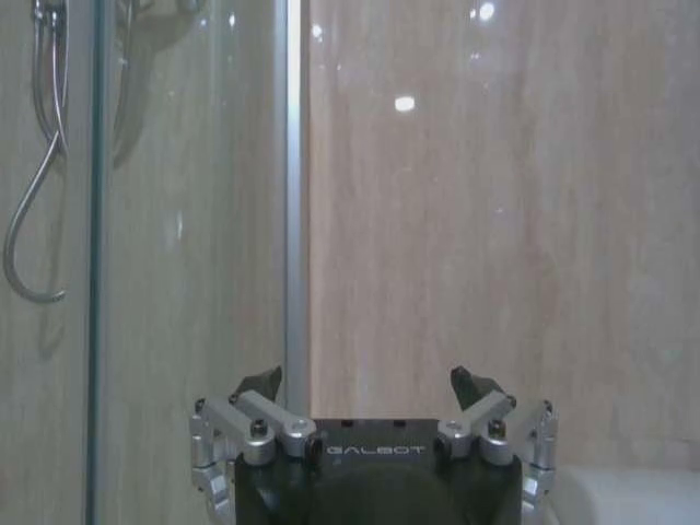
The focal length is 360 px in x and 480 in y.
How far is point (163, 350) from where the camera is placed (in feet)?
1.967

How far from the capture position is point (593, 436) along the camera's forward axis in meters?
0.508

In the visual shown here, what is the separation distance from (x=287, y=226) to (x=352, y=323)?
6.36 inches

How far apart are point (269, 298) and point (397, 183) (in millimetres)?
252

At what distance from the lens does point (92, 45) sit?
23.2 cm

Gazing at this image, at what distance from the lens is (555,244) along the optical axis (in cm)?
52.8

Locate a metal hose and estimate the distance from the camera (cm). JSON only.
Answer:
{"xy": [24, 203], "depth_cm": 63.9}

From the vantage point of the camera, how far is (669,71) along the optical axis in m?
0.510

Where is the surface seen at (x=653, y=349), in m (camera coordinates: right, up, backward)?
(0.432, -0.088, -0.498)

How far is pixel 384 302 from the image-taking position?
57.9 cm

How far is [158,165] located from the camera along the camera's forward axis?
0.611 metres

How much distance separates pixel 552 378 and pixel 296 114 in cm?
50.5

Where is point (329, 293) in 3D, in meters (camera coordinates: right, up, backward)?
(-0.038, -0.033, -0.601)

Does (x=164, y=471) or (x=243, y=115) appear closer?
(x=243, y=115)

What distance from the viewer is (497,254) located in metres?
0.545

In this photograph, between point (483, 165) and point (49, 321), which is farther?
point (49, 321)

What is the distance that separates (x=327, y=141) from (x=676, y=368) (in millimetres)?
588

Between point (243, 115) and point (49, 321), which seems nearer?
point (243, 115)
